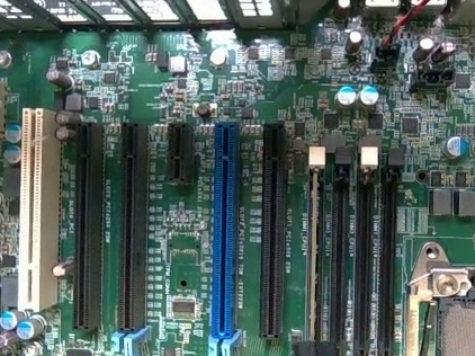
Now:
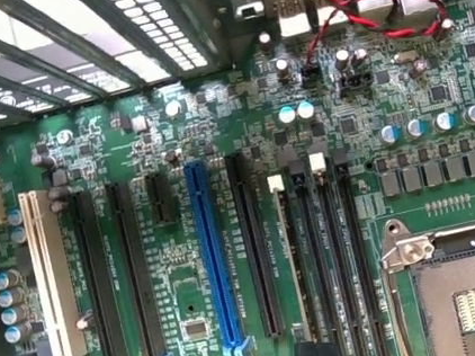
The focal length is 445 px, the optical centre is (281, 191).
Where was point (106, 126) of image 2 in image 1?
[139, 58]
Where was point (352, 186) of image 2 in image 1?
[398, 194]
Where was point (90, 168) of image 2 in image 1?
[110, 100]
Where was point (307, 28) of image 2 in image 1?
[396, 3]
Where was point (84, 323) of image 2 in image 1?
[62, 270]
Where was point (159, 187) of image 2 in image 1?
[182, 140]
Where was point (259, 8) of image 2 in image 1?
out of view
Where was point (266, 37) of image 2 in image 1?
[345, 2]
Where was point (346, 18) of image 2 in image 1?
[444, 2]
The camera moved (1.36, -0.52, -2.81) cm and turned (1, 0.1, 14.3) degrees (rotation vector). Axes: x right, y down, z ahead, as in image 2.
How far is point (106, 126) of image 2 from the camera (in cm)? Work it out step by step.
Same point in image 1: (139, 58)
Lens distortion: small
Corrected for the turn = (139, 58) rotated by (-1, -0.1, -14.3) degrees = (111, 105)
Disparity in y = 105 − 126 = -21 px
Pixels from centre = 105 − 191 = -86 px
Depth = (focal length × move down − pixels from centre × move ahead) / disparity = (445 × (-0.52) − (-86) × (-2.81)) / (-21) = (-231.4 − 241.66) / (-21) = -473.06 / (-21) = 22.5 cm
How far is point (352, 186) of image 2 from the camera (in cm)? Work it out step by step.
Same point in image 1: (398, 194)
Lens distortion: small
Corrected for the turn = (398, 194) rotated by (-1, -0.1, -14.3) degrees = (395, 173)
Disparity in x = 395 − 352 = 43 px
Pixels from centre = 395 − 281 = 114 px
Depth = (focal length × move right − pixels from centre × move ahead) / disparity = (445 × 1.36 − 114 × (-2.81)) / 43 = (605.2 − (-320.34)) / 43 = 925.54 / 43 = 21.5 cm
